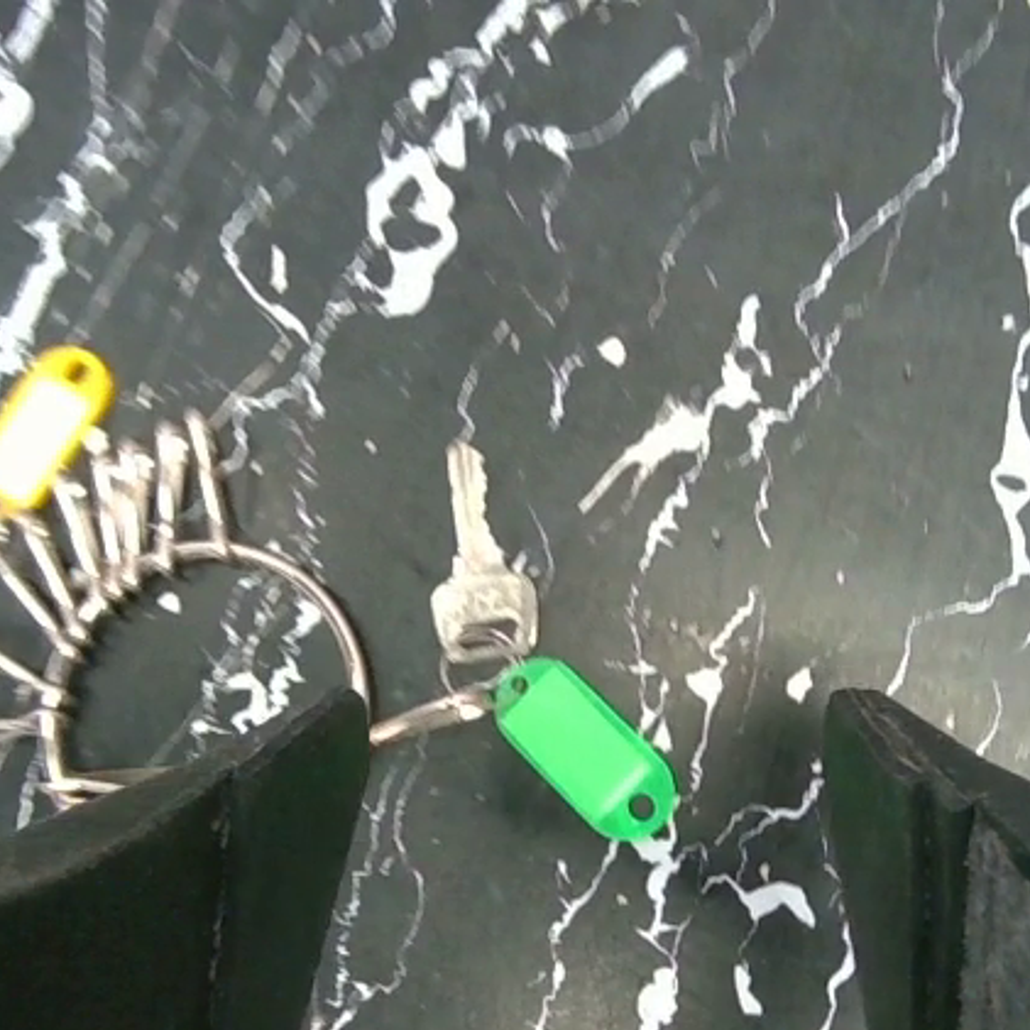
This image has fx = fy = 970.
Which side of the green key at pixel (559,722), left or right as the camera sees it, would you poke so that it slides closer to the yellow-headed key at pixel (59,402)?
Answer:
right
When the silver key at pixel (483,610) and the yellow-headed key at pixel (59,402) are slid together sideways, which edge of the silver key at pixel (483,610) makes contact, left or right?
Answer:
left
